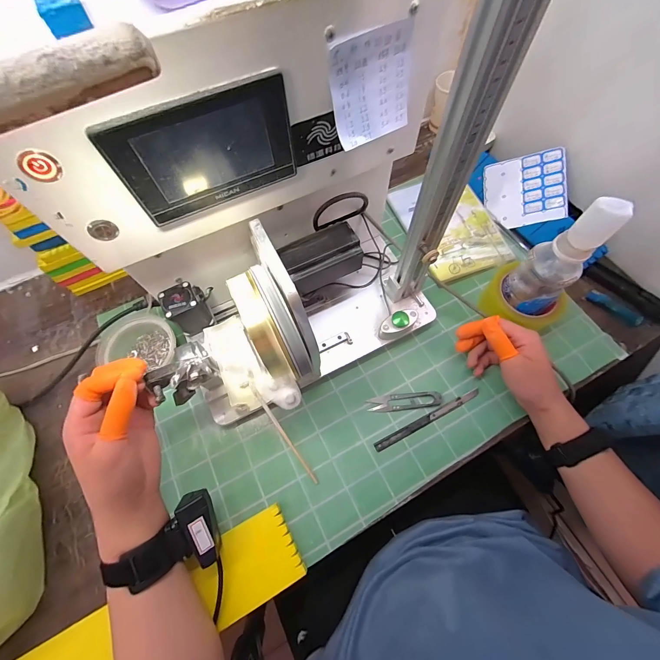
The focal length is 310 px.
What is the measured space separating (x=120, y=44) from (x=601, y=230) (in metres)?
0.41

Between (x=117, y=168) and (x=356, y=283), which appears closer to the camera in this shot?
(x=117, y=168)

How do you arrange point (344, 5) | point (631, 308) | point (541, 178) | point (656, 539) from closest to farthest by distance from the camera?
point (344, 5)
point (656, 539)
point (631, 308)
point (541, 178)

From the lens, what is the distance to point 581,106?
0.48m

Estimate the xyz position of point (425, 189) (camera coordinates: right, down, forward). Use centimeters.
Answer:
(9.1, -13.4, 29.1)

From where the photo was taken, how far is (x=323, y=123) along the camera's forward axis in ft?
0.87

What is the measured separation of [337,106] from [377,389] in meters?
0.33

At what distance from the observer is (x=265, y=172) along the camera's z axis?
275mm

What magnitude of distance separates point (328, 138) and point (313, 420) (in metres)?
0.33

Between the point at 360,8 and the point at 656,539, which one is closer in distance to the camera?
the point at 360,8

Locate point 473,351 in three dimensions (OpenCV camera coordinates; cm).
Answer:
(19.9, 2.9, 42.6)

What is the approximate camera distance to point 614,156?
0.48m

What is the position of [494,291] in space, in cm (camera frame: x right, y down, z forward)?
(23.8, -5.6, 44.3)

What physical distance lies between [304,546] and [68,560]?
0.28 meters

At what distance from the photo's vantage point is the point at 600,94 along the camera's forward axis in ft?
1.49

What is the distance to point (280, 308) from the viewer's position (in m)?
0.26

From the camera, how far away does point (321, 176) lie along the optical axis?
0.31 metres

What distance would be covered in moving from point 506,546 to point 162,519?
398 millimetres

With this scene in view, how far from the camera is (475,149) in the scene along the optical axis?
0.26 metres

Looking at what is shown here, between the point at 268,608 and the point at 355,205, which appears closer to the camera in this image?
the point at 355,205

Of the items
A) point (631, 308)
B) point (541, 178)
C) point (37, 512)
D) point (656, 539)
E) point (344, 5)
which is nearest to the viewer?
point (344, 5)

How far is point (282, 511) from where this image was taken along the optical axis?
377mm

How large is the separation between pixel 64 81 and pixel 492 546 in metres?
0.53
